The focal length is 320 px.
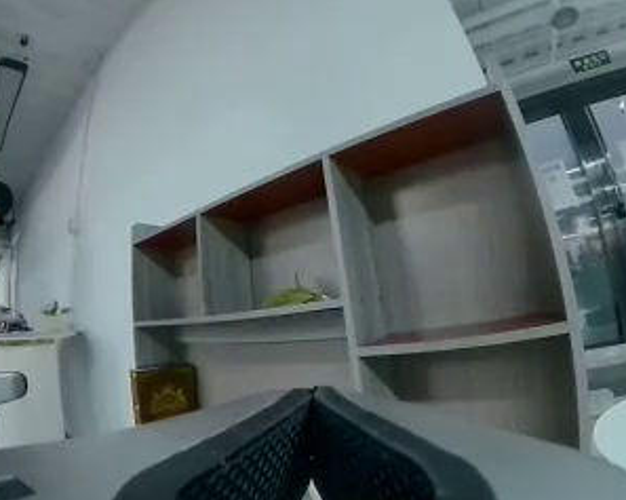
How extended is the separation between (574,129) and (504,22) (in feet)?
4.364

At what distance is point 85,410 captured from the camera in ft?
4.308

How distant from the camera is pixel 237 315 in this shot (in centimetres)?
53.1

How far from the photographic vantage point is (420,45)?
1.715 feet

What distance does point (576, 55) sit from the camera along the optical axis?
175.9 cm

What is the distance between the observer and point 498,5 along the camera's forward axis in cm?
164.3

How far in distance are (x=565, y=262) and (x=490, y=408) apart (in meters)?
0.254

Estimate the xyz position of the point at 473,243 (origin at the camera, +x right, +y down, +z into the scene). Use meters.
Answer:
(0.238, -0.008, 0.446)

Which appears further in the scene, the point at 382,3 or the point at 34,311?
the point at 34,311

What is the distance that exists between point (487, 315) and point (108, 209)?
1.450 m

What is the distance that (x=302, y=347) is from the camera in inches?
23.78

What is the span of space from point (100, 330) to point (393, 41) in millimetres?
1484

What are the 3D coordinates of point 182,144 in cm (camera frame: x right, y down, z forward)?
(-41.7, -33.4, 94.4)

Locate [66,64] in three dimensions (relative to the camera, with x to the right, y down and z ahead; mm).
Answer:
(-1783, -1320, 1747)

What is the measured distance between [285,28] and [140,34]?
121.8 cm

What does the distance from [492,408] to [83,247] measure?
5.839ft

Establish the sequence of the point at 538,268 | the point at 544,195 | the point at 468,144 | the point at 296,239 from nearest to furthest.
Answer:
the point at 544,195
the point at 538,268
the point at 468,144
the point at 296,239

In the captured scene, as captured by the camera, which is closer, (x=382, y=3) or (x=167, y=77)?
(x=382, y=3)

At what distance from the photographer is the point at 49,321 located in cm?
143.7

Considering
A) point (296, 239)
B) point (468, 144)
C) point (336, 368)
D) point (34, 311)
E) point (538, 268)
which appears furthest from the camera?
point (34, 311)

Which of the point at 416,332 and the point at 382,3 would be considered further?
the point at 382,3

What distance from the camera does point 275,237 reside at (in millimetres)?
675

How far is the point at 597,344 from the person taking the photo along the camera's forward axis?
2142 millimetres
